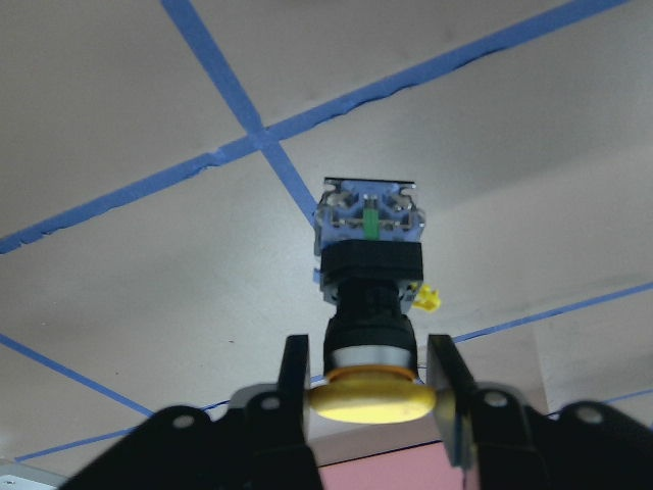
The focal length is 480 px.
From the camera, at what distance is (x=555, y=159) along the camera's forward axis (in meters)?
0.25

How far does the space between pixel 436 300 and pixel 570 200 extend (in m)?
0.16

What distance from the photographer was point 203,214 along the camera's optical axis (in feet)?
0.85

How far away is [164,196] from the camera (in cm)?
24.6

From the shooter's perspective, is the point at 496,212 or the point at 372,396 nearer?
the point at 372,396

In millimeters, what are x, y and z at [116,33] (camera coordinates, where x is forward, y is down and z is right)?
(183, -81, -84)

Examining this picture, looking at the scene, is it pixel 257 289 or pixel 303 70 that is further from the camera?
pixel 257 289

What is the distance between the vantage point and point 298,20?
186mm

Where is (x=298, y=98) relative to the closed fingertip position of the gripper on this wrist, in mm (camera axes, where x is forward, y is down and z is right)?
(52, -103, -28)

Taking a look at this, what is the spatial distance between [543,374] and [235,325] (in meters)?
0.30

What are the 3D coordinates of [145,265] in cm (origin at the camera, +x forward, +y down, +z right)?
(28.4, 1.3, -11.3)

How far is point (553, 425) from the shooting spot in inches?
4.20

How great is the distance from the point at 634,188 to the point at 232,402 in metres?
0.27

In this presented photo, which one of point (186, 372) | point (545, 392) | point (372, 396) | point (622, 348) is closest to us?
point (372, 396)

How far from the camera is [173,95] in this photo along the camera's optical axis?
0.20 m

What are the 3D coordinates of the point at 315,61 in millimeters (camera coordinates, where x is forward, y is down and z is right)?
(199, -76, -8)

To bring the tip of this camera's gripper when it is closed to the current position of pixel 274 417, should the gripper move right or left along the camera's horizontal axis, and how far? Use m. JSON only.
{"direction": "left", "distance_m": 0.025}

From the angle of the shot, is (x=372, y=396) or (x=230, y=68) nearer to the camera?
(x=372, y=396)

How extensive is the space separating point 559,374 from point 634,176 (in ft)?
0.84

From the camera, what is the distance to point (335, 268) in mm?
151

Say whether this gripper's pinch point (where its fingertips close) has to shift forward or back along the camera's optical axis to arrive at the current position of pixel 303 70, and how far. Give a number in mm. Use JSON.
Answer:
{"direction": "forward", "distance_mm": 43}

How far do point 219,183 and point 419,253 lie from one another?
0.13m

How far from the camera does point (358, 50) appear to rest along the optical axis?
198 mm

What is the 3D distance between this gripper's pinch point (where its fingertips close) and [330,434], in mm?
400

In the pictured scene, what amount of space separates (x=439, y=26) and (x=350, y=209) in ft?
0.30

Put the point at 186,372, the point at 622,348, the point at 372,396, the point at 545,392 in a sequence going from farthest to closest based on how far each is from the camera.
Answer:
the point at 545,392 → the point at 622,348 → the point at 186,372 → the point at 372,396

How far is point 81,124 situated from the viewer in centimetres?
21.0
